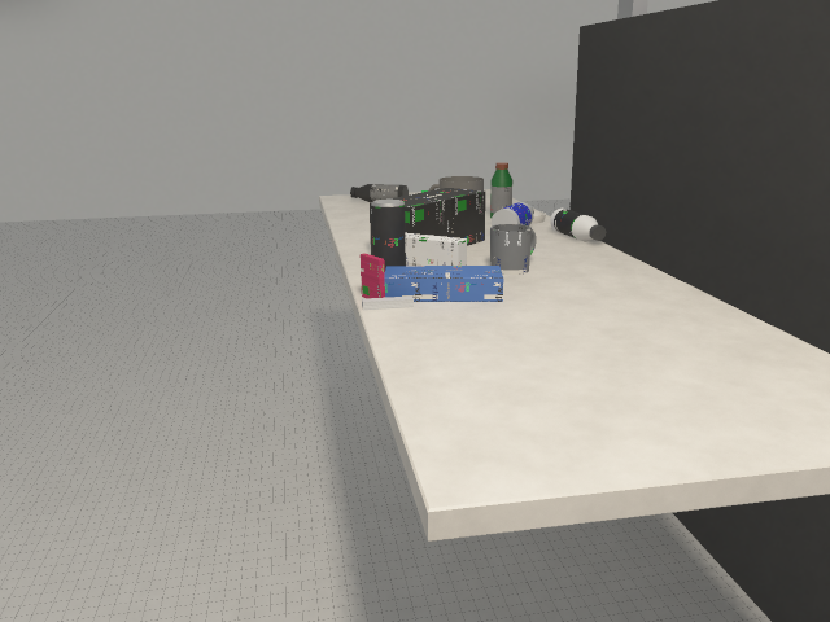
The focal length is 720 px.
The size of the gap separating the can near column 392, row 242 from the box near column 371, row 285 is 5.6 centimeters.
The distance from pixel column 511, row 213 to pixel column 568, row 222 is 11.8 centimeters.
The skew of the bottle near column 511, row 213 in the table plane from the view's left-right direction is 63°.
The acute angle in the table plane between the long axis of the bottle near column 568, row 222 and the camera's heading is 18°.
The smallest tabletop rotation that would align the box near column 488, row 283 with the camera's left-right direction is 2°.
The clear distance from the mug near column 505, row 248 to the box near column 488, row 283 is 8.5 centimeters.
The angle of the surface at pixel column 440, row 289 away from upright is 0°.
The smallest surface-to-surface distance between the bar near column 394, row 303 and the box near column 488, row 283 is 1.1 centimeters.
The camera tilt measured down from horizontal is 18°.
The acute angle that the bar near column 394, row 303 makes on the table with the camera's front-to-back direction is 81°.
